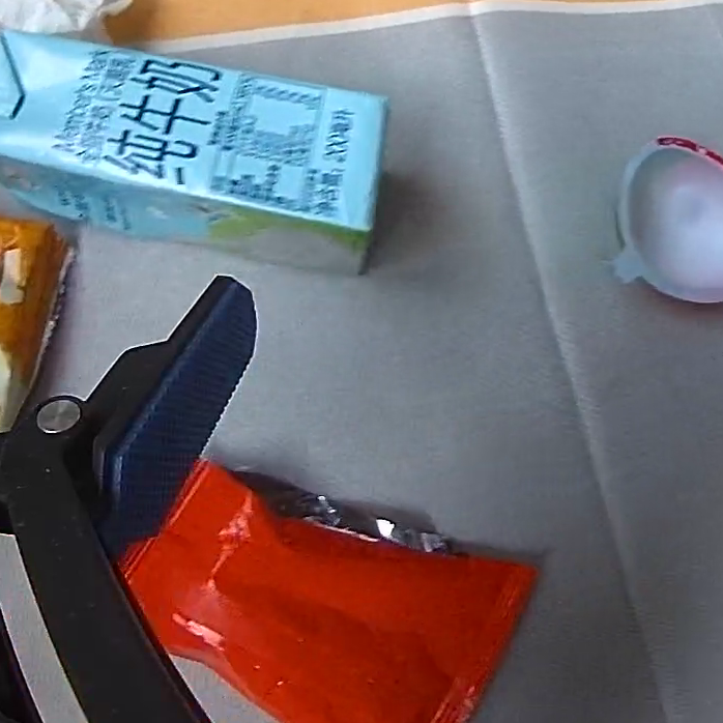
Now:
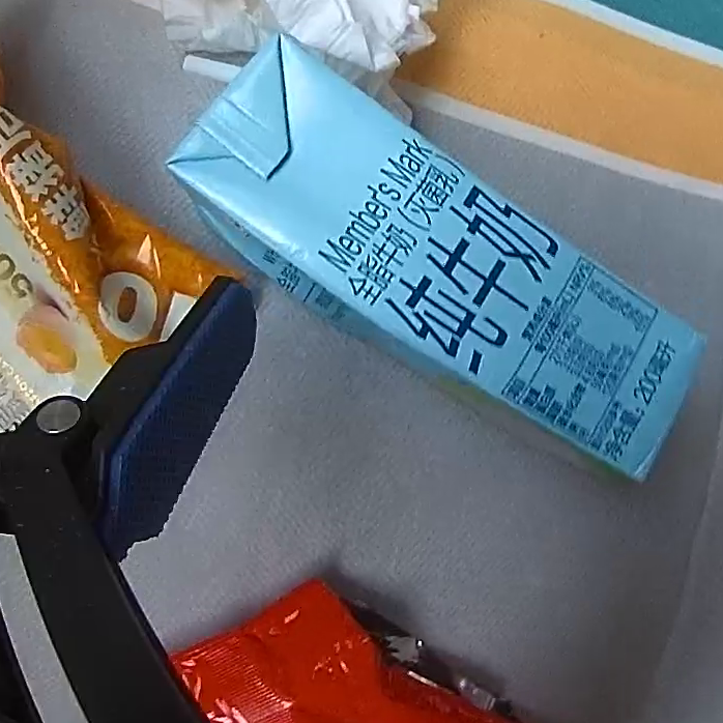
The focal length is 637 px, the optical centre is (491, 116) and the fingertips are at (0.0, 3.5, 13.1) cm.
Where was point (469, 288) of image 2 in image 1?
[158, 125]
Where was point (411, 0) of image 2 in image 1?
out of view
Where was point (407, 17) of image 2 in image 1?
out of view
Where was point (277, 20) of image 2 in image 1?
[6, 28]
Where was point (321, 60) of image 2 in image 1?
[43, 40]
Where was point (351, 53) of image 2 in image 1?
[58, 25]
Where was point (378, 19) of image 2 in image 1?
[83, 1]
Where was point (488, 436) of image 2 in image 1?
[276, 276]
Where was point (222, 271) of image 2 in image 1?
[34, 224]
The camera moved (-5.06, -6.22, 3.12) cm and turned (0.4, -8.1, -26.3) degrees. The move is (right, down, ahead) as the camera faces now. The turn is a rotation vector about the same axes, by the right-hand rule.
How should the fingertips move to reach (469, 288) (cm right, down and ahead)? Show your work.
Same point in image 1: (158, 125)
Lens distortion: large, but it mostly cancels out here
Corrected for the turn = (158, 125) rotated by (-0.4, 8.1, 26.3) degrees = (290, 8)
Shift in y = 8 - 288 = -280 px
Pixels from centre = 8 - 116 = -108 px
Depth = (focal length × move down - pixels from centre × move ahead) / shift = (637 × (-6.22) - (-108) × 3.12) / (-280) = (-3962.14 - (-336.96)) / (-280) = -3625.18 / (-280) = 12.9 cm
Right of the camera = (x - centre x) × depth / focal length = (469 - 491) × 12.9 / 637 = -0.4 cm
Down from the camera = (y - centre y) × depth / focal length = (288 - 116) × 12.9 / 637 = 3.5 cm
From the fingertips = (right, down, depth) - fingertips = (-0.4, 3.5, 12.9) - (0.0, 3.5, 13.1) = (-0.4, 0.0, -0.2) cm
Is that point where the fingertips would close? yes
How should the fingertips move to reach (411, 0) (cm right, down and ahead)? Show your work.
Same point in image 1: out of view, so can't triangulate
Estimated depth ≈ 16.6 cm
Right of the camera = (x - centre x) × depth / focal length = (411 - 491) × 16.6 / 637 = -2.1 cm
Down from the camera = (y - centre y) × depth / focal length = (0 - 116) × 16.6 / 637 = -3.0 cm
From the fingertips = (right, down, depth) - fingertips = (-2.1, -3.0, 16.6) - (0.0, 3.5, 13.1) = (-2.1, -6.5, 3.5) cm
Is that point where the fingertips would close? no
